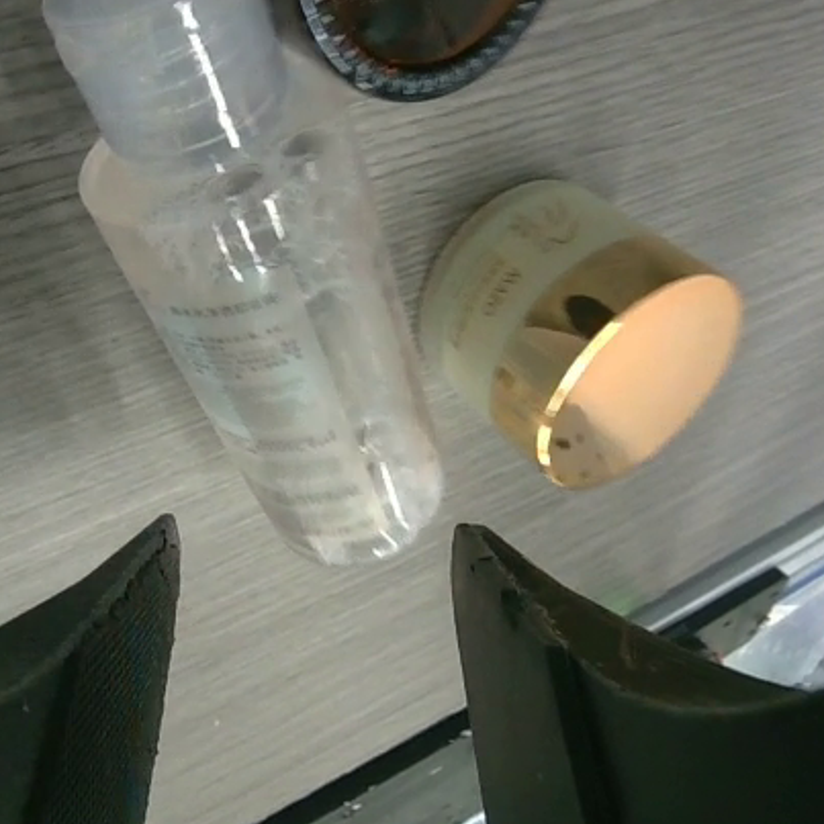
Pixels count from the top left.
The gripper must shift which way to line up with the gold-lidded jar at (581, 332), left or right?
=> right
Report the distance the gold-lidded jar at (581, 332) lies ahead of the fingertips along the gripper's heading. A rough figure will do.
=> about 3 centimetres
